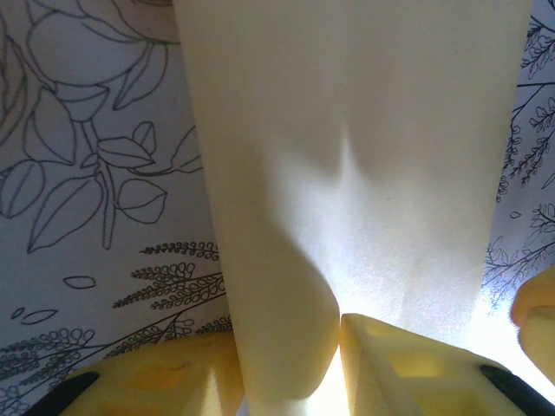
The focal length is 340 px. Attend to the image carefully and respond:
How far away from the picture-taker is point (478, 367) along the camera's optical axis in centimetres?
6.2

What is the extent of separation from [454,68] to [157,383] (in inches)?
3.78

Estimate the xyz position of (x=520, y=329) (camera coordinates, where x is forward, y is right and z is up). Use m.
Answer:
(0.100, 0.072, -0.036)

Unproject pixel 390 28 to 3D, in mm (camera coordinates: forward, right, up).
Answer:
(73, 24, 39)

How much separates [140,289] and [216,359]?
2.3cm

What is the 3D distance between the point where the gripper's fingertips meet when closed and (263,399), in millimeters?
23

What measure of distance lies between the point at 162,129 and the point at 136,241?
0.02 metres

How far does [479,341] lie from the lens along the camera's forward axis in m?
0.14

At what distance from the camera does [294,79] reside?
0.07m

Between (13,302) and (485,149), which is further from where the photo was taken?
(485,149)

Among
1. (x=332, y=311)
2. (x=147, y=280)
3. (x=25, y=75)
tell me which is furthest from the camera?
(x=332, y=311)

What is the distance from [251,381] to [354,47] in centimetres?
8.9

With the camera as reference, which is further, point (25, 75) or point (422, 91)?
point (422, 91)

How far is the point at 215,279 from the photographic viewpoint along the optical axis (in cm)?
7.9

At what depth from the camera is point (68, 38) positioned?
0.05m

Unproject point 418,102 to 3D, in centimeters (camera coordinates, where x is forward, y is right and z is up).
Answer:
(8.3, 3.4, 2.6)

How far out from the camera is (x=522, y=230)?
4.72 inches

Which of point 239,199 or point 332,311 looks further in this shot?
point 332,311

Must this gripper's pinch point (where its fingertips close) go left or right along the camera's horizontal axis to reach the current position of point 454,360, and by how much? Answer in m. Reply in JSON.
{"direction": "right", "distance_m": 0.032}

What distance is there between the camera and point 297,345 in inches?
3.63

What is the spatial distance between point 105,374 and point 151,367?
0.035ft

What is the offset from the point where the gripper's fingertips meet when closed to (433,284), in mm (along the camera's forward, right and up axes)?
(17, 48, 9)

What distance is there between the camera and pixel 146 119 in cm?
6.1

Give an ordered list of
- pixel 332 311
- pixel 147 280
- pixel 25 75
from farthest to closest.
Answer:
pixel 332 311 > pixel 147 280 > pixel 25 75

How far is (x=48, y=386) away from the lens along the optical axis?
7.2cm

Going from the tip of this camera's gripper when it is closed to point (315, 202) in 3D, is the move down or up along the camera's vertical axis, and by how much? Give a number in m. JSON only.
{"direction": "up", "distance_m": 0.036}

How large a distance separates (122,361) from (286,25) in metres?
0.07
